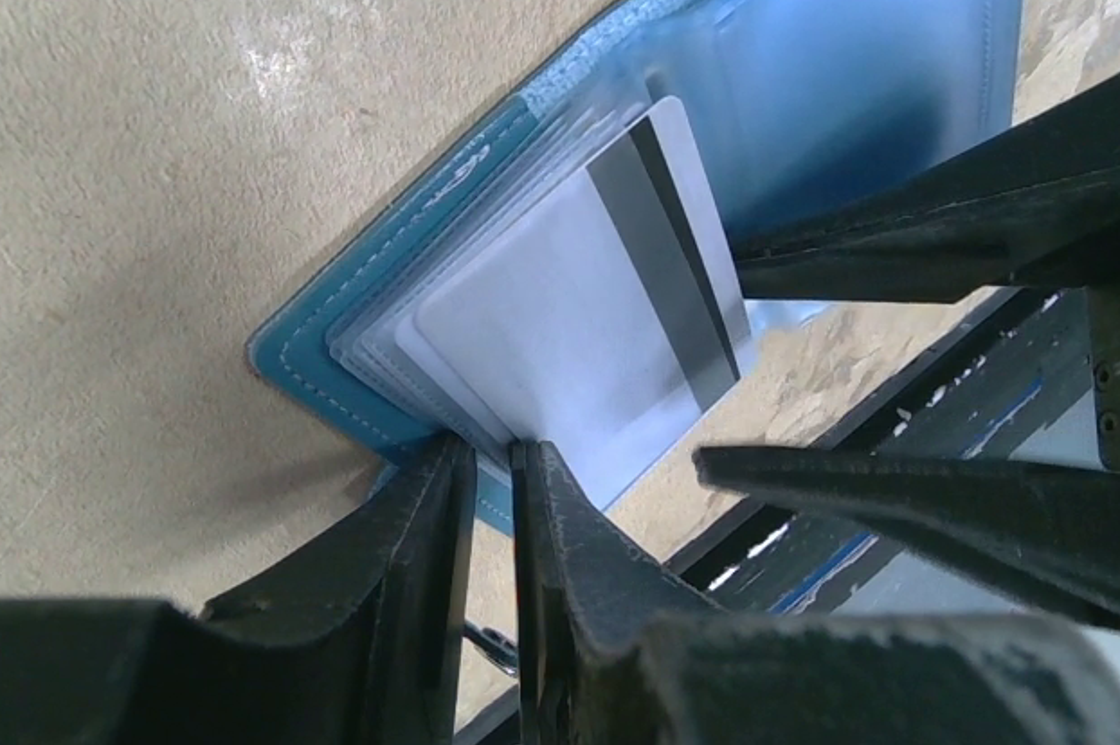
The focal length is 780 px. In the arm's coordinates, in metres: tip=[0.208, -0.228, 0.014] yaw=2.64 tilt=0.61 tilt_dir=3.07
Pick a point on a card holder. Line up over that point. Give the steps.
Card holder: at (825, 29)
Spot straight below the gripper: (490, 449)
Error right in the image ≈ 0.071 m
Error up in the image ≈ 0.068 m
Image right, in the arm's axes = (cos(yaw), sin(yaw)) = (cos(2.64), sin(2.64)) = (-0.877, 0.481)
Image up, in the arm's axes = (-sin(yaw), cos(yaw)) = (-0.481, -0.877)
Move = error right * image right + error up * image up = 0.071 * (-0.877, 0.481) + 0.068 * (-0.481, -0.877) = (-0.095, -0.025) m
Target = tip + move = (0.208, -0.228) + (-0.095, -0.025) = (0.113, -0.253) m
Length of the move = sqrt((-0.095)^2 + (-0.025)^2) = 0.098 m
Lined up to begin with (within 0.02 m)? 0.098 >= 0.02, so no
